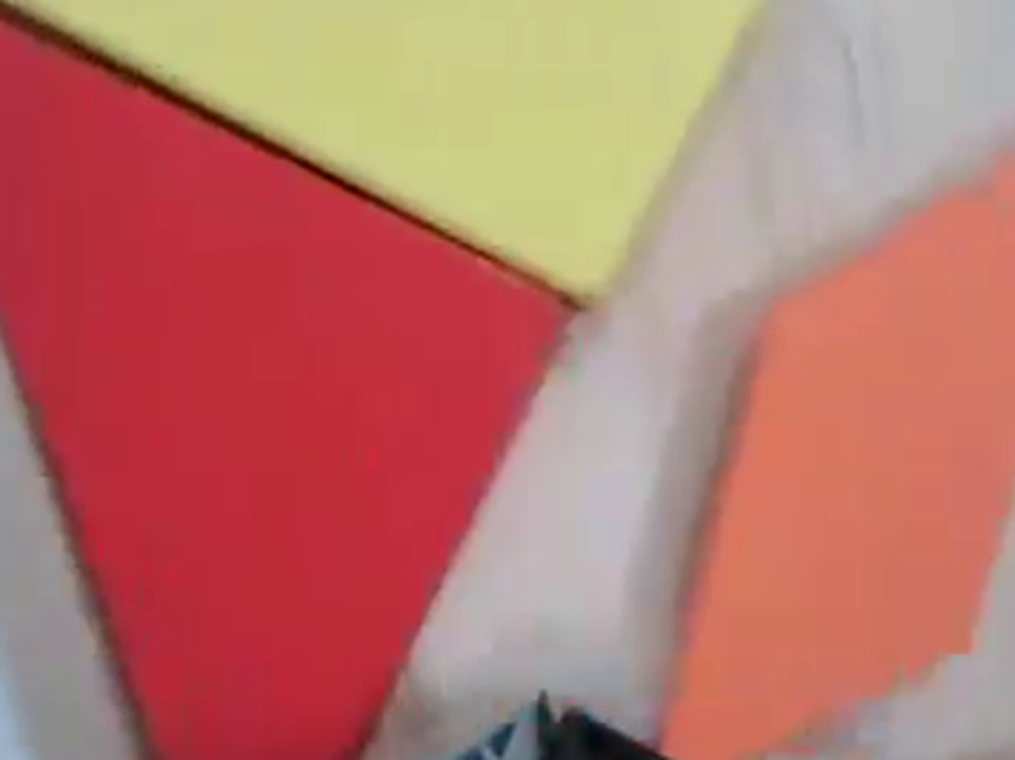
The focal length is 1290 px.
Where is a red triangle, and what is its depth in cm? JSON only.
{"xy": [275, 381], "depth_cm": 11.7}
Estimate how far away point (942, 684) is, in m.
0.12
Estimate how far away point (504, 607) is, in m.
0.12
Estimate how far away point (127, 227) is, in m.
0.12
